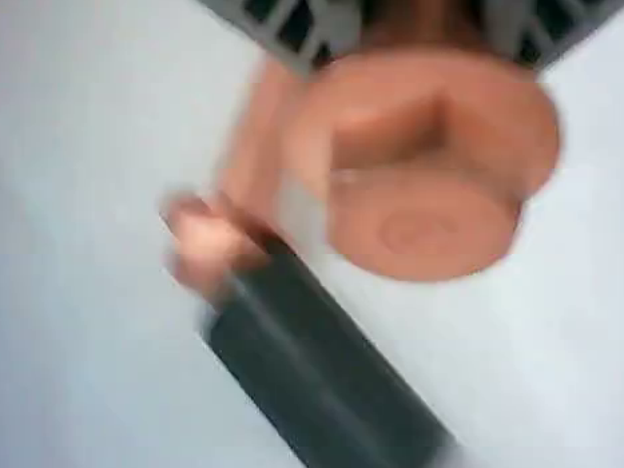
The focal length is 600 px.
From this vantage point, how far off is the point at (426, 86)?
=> Roughly 7.3 centimeters.
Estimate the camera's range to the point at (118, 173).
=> The point at (118, 173) sits about 20.4 centimeters away.
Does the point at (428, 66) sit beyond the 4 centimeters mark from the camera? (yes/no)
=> yes
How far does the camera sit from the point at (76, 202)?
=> About 21.0 centimeters.
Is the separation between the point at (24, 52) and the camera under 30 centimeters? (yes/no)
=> yes
